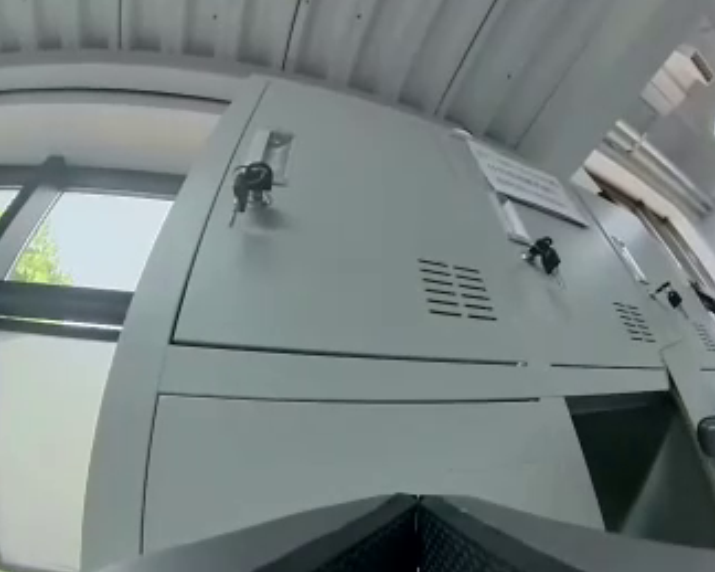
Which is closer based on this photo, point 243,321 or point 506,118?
point 243,321

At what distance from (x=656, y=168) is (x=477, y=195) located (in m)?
5.956

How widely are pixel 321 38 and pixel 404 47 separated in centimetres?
35.8

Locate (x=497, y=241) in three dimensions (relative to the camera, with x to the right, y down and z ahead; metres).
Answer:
(0.157, -0.053, 0.356)

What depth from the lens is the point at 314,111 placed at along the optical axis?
43.2 centimetres

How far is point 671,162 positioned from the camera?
3.806 metres

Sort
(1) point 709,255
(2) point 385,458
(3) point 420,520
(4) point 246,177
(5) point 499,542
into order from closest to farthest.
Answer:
(5) point 499,542 → (3) point 420,520 → (2) point 385,458 → (4) point 246,177 → (1) point 709,255

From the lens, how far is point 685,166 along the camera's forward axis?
3806 mm

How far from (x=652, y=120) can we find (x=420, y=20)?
466.6 cm

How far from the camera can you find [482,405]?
0.213m

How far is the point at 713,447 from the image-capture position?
112mm

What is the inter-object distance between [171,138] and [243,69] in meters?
0.404

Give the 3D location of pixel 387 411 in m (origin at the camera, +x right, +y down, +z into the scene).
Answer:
(0.017, 0.077, 0.194)

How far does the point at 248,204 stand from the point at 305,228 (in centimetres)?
5.3

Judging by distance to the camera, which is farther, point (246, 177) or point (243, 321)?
point (246, 177)

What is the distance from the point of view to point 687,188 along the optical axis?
13.237ft

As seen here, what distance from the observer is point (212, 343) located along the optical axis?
19.5 centimetres

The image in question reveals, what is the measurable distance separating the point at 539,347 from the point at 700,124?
633.8 centimetres

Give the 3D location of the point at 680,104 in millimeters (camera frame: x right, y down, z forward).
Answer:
(4424, -2833, 3179)

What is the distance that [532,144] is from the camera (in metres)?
1.553

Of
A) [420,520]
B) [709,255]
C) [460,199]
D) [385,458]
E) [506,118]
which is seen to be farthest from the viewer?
[709,255]

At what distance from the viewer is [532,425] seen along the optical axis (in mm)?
212

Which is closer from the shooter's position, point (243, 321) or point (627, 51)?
point (243, 321)
